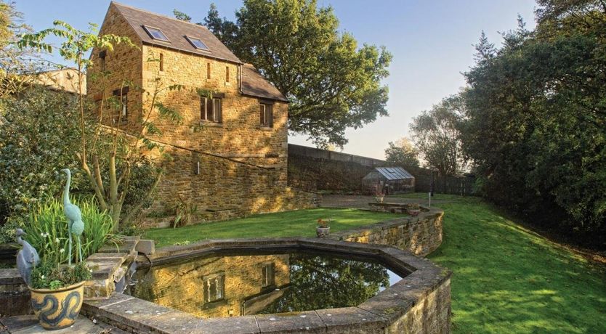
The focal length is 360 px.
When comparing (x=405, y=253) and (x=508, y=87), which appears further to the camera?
(x=508, y=87)

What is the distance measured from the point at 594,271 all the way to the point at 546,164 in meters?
4.84

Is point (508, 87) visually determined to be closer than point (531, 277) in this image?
No

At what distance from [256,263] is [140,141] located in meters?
9.11

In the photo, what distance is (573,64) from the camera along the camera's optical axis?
45.3 ft

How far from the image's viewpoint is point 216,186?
16328 mm

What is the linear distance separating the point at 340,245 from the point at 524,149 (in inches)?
671

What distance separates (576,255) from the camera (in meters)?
16.3

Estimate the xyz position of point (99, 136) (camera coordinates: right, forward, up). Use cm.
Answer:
(-595, 1038, 88)

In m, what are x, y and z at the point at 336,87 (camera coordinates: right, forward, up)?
(2.54, 27.30, 6.10)

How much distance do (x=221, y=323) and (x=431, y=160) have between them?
29.9 m

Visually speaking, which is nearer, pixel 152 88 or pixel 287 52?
pixel 152 88

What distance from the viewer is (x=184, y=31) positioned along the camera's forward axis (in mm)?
19922

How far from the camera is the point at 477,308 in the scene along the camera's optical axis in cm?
912

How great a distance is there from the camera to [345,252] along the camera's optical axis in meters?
7.53

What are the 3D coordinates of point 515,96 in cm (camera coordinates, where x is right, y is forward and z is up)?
(1144, 1916, 381)

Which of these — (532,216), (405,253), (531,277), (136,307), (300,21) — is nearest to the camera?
(136,307)

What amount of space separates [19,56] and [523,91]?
2253 centimetres

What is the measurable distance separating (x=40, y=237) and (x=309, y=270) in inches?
171

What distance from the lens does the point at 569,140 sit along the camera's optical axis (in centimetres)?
1497

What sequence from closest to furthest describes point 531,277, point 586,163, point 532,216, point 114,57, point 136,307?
point 136,307, point 531,277, point 586,163, point 114,57, point 532,216

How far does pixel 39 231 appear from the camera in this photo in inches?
202

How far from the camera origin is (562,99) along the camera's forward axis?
14.2 metres
